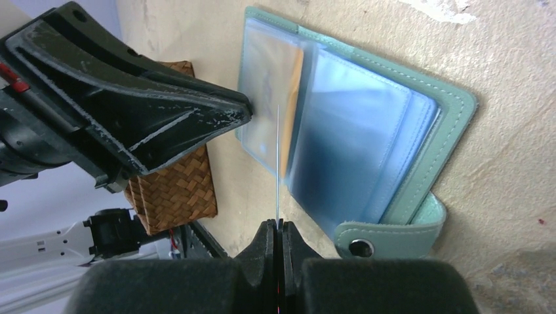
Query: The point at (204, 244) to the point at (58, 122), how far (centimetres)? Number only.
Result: 33.0
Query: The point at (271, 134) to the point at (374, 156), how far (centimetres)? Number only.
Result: 8.1
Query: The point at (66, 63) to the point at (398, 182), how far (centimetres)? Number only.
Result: 17.1
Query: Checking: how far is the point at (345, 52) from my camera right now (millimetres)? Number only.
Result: 139
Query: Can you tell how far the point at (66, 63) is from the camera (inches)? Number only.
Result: 5.6
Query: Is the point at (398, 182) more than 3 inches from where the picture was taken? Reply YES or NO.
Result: YES
